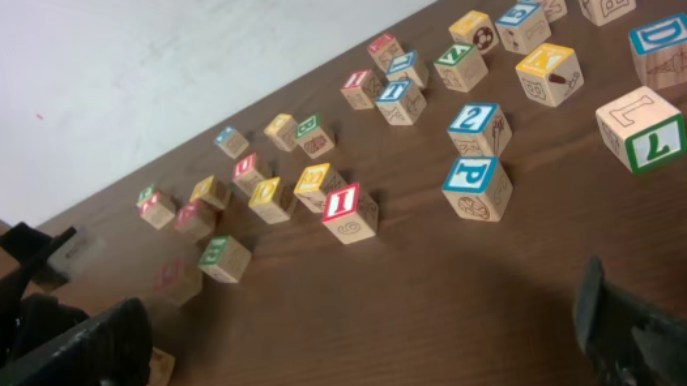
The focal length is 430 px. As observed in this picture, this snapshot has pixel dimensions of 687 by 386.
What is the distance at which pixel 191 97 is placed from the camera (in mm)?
667

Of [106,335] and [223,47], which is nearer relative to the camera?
[106,335]

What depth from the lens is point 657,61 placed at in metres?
0.245

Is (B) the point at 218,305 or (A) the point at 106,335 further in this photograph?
(B) the point at 218,305

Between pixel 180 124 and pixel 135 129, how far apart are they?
0.284 ft

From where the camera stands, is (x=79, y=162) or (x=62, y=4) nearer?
(x=62, y=4)

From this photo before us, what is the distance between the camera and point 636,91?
23.0cm

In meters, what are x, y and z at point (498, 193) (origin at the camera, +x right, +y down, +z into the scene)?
(0.096, 0.000, 0.261)

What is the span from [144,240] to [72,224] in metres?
0.325

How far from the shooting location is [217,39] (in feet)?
1.959

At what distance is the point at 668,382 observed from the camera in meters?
0.067

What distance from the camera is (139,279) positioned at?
0.494 m

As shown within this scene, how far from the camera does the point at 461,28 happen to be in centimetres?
38.9

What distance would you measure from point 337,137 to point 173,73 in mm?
340

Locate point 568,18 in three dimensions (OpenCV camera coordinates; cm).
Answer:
(19.7, -15.3, 35.6)

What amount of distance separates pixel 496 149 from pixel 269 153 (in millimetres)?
297

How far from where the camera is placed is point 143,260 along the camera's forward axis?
524 millimetres

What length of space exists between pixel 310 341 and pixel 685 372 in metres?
0.254

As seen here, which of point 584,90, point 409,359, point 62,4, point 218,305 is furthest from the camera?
point 62,4

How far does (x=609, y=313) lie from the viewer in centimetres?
8.0

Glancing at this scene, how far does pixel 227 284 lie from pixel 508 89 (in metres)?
0.299

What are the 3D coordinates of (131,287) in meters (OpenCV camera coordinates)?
(-0.241, 0.107, 0.493)

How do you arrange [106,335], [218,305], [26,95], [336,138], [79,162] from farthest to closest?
1. [79,162]
2. [26,95]
3. [336,138]
4. [218,305]
5. [106,335]
